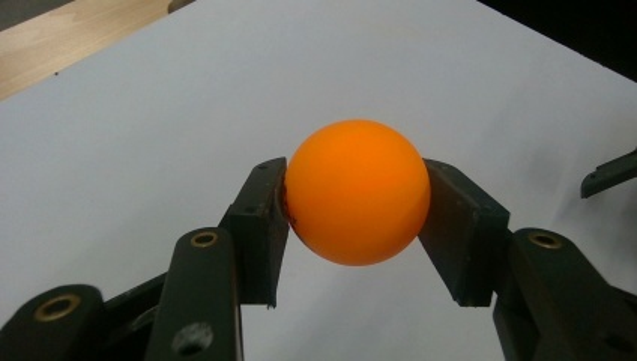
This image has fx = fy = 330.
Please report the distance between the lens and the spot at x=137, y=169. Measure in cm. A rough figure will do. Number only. 23
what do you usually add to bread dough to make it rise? yeast
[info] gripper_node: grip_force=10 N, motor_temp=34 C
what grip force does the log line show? the log shows a grip force of 10 N.
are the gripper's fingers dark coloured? yes, they are
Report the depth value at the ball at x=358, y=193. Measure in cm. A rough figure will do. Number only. 7
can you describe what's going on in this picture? a dark gripper is holding a smooth orange ball between its two fingers. below it is a plain pale grey or white surface, with some light wood showing in the top left corner and dark areas near the right side.
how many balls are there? just one
